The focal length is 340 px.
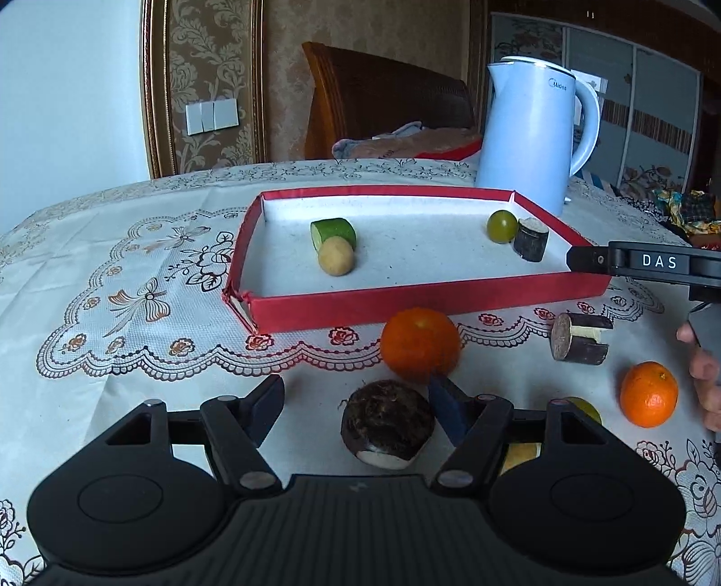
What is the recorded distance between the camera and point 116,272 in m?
0.27

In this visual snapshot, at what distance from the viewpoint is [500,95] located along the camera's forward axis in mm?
385

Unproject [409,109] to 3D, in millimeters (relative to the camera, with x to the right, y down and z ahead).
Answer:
(269, -972, 1512)

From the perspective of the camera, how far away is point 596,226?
41.6 cm

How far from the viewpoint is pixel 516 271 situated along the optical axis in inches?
11.10

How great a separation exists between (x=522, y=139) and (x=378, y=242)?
0.913 ft

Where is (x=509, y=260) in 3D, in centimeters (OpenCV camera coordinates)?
(14.6, -3.8, 29.8)

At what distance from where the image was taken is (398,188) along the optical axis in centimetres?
36.2

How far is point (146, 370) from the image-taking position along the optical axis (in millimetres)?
174

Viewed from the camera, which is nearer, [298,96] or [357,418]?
[357,418]

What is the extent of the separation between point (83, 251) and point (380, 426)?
0.39m

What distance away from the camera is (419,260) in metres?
0.29

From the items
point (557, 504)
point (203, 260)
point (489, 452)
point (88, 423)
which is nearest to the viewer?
point (557, 504)

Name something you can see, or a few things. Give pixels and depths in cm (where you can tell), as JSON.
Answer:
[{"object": "small tan round fruit", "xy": [336, 257], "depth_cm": 25.1}, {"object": "patterned tablecloth", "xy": [135, 280], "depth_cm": 25.7}, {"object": "dark sugarcane stub", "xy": [532, 239], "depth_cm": 28.7}, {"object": "smaller orange", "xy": [649, 395]}, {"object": "shallow red tray", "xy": [404, 303]}, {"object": "green round fruit", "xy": [501, 226], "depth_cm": 31.0}]

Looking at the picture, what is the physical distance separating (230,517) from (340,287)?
209 mm

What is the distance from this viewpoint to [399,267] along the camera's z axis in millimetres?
281

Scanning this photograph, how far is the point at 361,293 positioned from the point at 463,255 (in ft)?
0.49

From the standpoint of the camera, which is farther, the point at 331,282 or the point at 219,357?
the point at 331,282
